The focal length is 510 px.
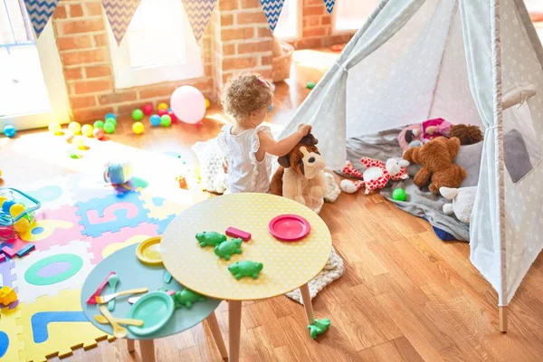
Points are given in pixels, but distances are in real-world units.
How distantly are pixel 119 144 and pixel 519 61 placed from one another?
7.16ft

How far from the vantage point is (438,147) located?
97.7 inches

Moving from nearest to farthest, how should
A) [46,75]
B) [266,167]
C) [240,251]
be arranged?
[240,251], [266,167], [46,75]

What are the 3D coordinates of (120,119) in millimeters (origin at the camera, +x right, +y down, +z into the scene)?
(-1002, -412, 3375)

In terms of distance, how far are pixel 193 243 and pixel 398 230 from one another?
1.11 metres

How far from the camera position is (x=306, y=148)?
2139 millimetres

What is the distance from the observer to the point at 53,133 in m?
3.14

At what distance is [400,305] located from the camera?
1.89 meters

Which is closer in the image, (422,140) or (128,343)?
(128,343)

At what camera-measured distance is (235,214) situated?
1685 millimetres

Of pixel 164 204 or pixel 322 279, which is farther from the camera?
pixel 164 204

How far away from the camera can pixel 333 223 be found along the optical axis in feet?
7.71

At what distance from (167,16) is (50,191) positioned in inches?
54.0

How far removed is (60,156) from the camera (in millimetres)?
2910

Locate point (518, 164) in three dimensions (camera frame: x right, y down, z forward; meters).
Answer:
(1.00, -0.07, 2.07)

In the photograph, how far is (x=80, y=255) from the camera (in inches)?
84.3

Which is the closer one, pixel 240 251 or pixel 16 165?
pixel 240 251

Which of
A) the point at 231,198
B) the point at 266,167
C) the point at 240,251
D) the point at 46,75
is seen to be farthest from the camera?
the point at 46,75

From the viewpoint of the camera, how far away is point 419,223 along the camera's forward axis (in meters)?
2.34

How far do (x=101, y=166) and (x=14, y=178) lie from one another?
0.44 m

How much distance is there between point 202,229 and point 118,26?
1145mm

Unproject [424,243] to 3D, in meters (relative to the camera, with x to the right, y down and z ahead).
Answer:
(0.67, 0.27, 2.21)

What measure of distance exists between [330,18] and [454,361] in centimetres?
369
